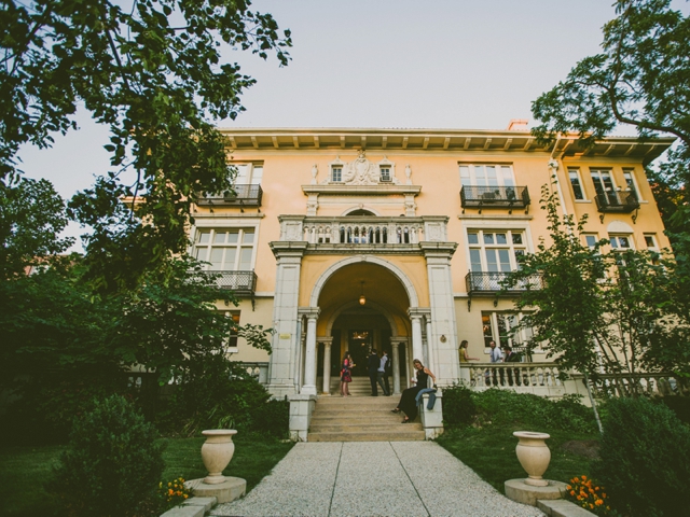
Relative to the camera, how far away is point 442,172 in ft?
64.1

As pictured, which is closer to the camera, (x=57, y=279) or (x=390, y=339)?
(x=57, y=279)

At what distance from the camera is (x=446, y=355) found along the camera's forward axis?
1095cm

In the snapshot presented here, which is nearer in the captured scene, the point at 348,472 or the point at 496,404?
the point at 348,472

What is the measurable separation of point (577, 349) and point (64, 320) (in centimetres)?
1290

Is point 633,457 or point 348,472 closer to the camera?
point 633,457

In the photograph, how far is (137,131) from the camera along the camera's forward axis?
4.74 meters

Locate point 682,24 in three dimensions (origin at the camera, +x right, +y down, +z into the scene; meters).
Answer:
(11.67, -8.09, 11.87)

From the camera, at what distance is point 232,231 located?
18.8 metres

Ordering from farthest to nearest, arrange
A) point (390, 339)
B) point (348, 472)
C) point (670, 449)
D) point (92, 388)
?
point (390, 339), point (92, 388), point (348, 472), point (670, 449)

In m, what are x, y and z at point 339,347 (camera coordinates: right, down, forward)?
(-0.25, 4.32, 17.47)

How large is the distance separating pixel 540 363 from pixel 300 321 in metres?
8.28

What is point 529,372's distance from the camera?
12029mm

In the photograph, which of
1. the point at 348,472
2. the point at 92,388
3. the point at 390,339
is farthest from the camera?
the point at 390,339

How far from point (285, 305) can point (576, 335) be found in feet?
26.0

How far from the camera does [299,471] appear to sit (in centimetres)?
652

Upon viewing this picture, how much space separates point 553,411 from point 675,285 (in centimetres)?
480

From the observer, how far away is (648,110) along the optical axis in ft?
45.9

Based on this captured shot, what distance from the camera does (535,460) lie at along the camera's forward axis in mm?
5052

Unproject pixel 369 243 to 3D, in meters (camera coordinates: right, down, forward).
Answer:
(0.86, -0.51, 12.41)

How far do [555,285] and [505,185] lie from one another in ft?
40.8

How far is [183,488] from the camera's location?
4916 millimetres

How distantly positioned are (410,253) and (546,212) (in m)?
10.6
